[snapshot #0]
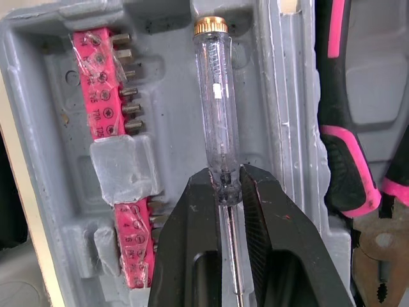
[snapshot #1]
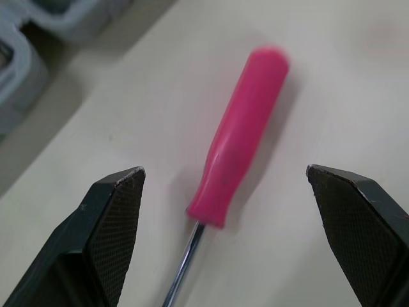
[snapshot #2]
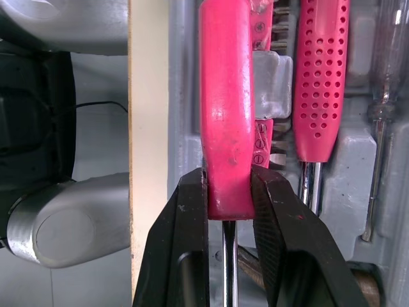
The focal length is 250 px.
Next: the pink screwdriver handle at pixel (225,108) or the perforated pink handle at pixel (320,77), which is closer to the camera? The pink screwdriver handle.
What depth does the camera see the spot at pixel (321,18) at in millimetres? 109 mm.
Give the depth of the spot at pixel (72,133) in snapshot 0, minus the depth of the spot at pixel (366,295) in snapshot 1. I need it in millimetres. 59 mm.
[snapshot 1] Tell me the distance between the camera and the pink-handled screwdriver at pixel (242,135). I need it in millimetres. 105 mm.
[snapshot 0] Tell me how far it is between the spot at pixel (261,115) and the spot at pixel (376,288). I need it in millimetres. 101 mm.
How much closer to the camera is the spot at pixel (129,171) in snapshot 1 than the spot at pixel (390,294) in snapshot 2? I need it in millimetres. 30 mm.
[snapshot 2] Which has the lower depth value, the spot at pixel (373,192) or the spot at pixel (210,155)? The spot at pixel (210,155).
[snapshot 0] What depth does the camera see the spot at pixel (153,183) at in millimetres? 119 mm.
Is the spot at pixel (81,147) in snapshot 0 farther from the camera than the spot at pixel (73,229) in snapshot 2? No.
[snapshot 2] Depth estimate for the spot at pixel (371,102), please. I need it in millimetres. 116 mm.
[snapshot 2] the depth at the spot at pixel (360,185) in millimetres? 117 mm.
